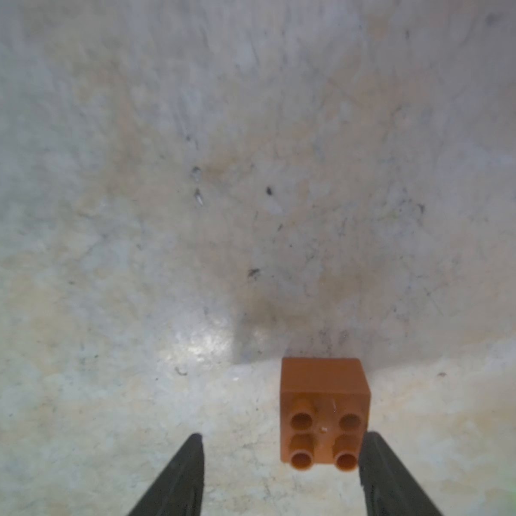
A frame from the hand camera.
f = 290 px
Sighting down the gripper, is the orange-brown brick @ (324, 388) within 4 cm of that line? Yep
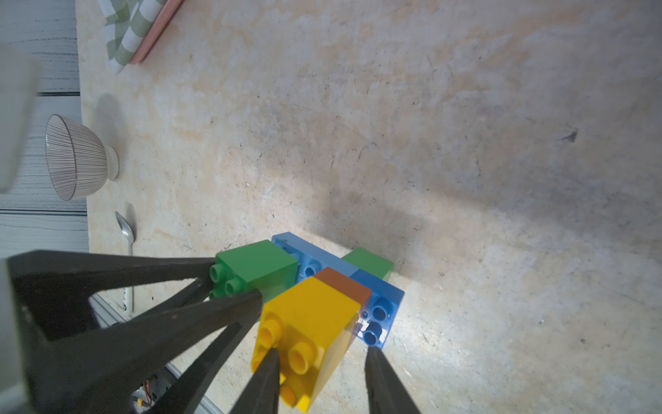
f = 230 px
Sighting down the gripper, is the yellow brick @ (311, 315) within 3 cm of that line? Yep
